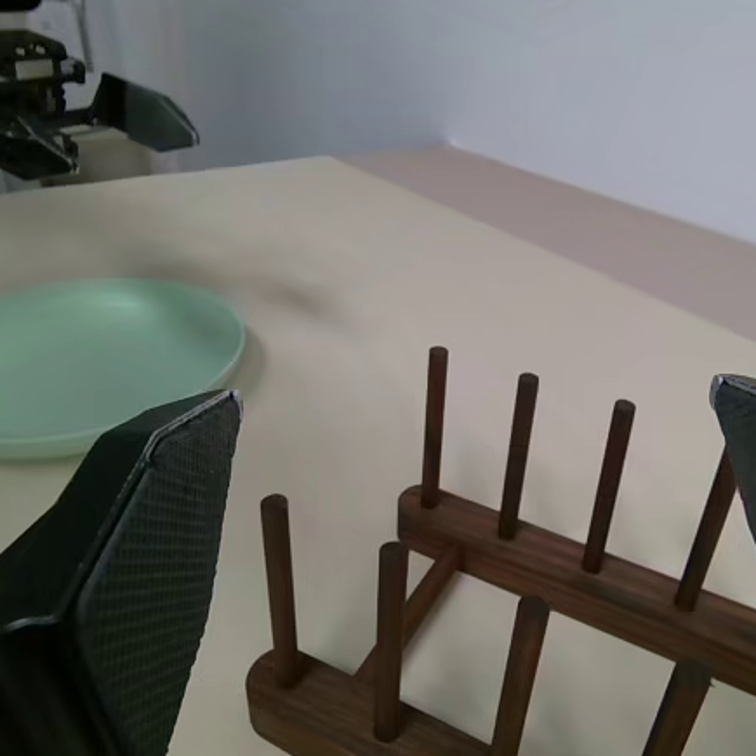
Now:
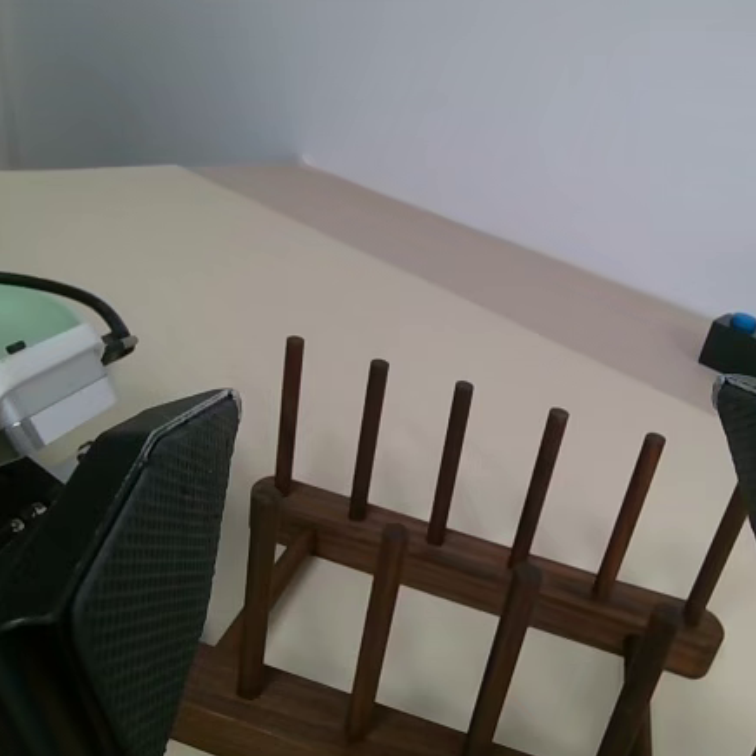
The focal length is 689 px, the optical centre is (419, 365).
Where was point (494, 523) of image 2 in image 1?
[658, 546]
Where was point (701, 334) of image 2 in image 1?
out of view
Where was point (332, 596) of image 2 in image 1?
[477, 622]
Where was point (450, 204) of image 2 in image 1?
[606, 180]
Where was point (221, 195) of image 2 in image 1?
[369, 185]
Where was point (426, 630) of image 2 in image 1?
[581, 668]
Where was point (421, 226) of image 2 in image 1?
[574, 207]
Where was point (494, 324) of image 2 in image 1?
[656, 313]
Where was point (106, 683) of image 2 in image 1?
on the gripper
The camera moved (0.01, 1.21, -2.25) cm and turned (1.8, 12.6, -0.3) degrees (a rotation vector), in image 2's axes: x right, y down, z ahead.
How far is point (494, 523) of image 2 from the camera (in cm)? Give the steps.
Match in image 1: (658, 546)
Lens distortion: small
With the camera's turn undone = (658, 546) rotated by (-1.8, -12.6, 0.3) degrees = (498, 561)
Shift in y = 561 - 523 = 38 px
Pixels from centre = 561 - 365 = 196 px
Depth = (focal length * move down - pixels from centre * move ahead) / shift = (689 * 1.21 - 196 * (-2.25)) / 38 = (833.69 - (-441)) / 38 = 1274.69 / 38 = 33.5 cm
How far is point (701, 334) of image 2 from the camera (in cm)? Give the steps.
Match in image 1: out of view, so can't triangulate
Depth by eye ~ 63.4 cm
